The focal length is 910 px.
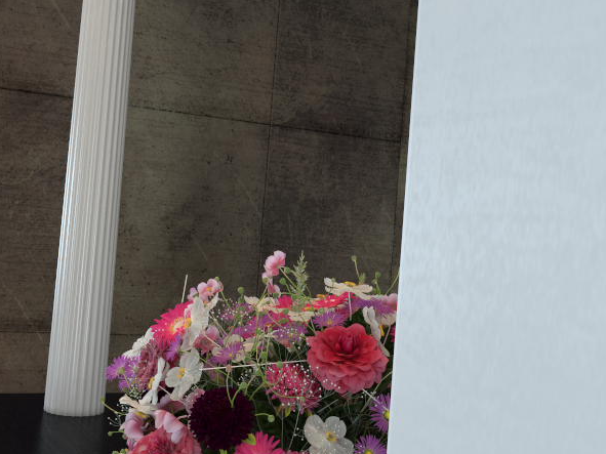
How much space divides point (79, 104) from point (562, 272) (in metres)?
2.55

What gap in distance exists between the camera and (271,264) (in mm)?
1144

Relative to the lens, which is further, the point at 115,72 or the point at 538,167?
the point at 115,72

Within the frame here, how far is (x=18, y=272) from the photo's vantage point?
12.4 feet

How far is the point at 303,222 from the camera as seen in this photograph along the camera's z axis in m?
4.39

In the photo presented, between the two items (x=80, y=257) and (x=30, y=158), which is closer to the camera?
(x=80, y=257)

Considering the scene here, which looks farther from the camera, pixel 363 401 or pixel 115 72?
pixel 115 72

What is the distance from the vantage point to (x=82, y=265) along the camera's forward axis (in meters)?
2.65

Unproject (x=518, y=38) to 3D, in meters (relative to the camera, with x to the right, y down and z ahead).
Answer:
(0.07, -0.06, 0.30)

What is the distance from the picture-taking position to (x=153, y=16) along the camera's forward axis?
4017 millimetres

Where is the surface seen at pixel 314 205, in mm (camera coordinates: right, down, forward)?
(54, -105, 4412)

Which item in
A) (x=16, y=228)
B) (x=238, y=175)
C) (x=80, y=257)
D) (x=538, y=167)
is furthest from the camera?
(x=238, y=175)

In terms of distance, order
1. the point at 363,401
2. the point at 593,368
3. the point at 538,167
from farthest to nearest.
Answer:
the point at 363,401 > the point at 538,167 > the point at 593,368

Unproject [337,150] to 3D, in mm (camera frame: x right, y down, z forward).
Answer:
(171, -378, 4465)

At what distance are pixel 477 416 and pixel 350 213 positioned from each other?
4.21 metres

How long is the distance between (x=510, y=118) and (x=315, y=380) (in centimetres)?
85

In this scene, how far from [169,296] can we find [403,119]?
1510mm

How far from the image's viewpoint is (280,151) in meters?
4.32

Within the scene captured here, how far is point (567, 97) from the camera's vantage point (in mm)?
278

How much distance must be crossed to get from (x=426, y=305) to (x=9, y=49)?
3709 millimetres

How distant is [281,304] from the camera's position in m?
1.33

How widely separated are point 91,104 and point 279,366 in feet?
6.04

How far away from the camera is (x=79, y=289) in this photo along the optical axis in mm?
2652
